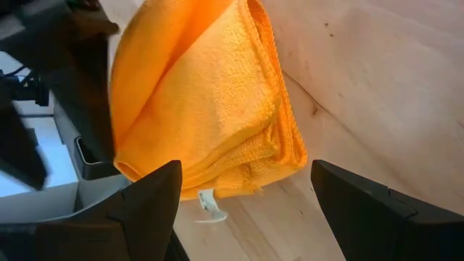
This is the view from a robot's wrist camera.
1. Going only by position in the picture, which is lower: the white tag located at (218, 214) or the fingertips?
the white tag located at (218, 214)
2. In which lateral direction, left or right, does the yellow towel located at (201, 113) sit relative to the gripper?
left
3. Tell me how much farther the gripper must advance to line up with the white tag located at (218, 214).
58 mm
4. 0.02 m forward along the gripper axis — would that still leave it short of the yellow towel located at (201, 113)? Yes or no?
yes
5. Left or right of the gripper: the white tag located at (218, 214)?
left
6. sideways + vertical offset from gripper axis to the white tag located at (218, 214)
21 mm left and 73 mm down
